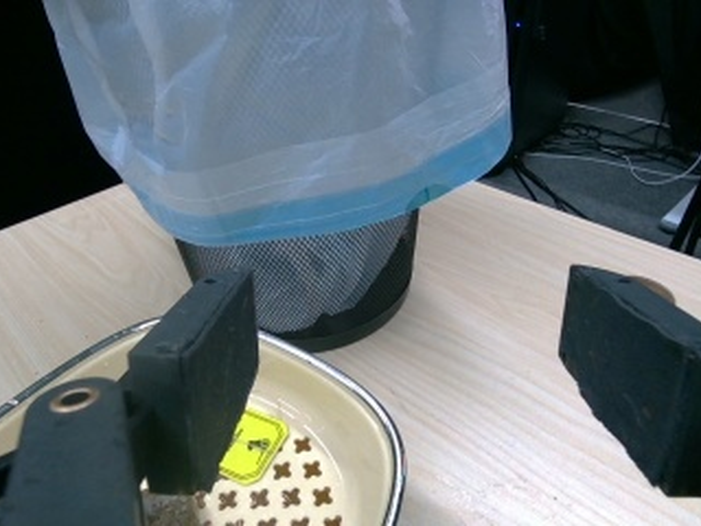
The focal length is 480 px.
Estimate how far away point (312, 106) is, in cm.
22.0
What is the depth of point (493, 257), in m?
0.450
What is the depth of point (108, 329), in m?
0.388
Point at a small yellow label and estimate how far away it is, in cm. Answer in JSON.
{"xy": [259, 435], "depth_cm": 18.8}
